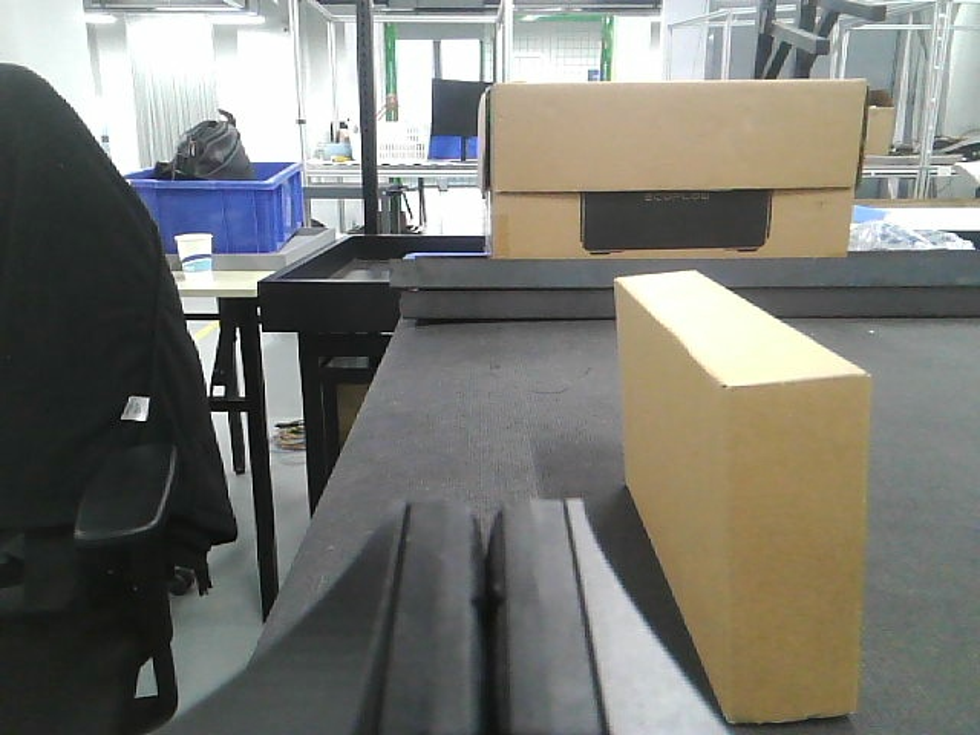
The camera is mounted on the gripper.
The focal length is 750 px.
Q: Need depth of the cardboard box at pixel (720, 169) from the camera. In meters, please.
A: Depth: 0.984 meters.
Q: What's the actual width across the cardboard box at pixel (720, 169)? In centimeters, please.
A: I'd say 22.4 centimeters.
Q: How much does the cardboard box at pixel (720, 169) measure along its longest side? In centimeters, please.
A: Estimated 48.7 centimeters.
